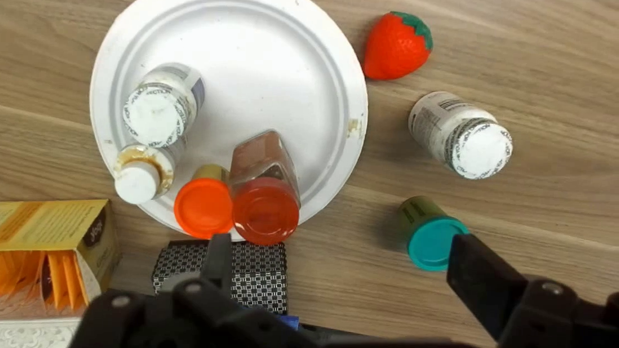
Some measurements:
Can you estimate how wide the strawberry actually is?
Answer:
45 mm
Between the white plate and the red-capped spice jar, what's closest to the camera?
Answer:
the red-capped spice jar
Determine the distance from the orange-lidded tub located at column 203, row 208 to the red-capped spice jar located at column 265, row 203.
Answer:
78 mm
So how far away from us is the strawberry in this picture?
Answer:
282 mm
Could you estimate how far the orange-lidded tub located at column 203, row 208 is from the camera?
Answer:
319 mm
